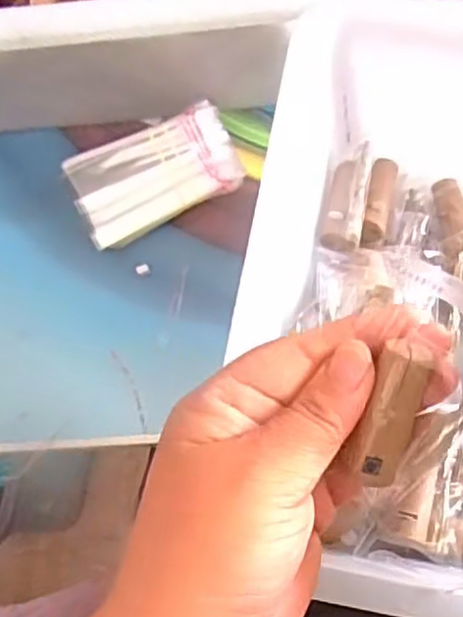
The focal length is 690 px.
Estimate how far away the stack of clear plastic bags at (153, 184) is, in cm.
44.5
